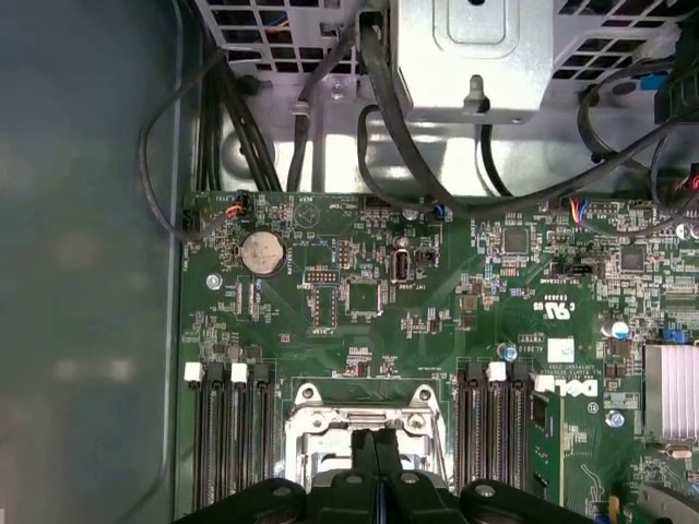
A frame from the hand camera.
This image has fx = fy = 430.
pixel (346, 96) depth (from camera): 22.8 cm.
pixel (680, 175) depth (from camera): 22.8 cm.
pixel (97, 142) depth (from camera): 14.4 cm.
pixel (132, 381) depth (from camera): 16.9 cm.
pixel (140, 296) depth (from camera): 17.6 cm.
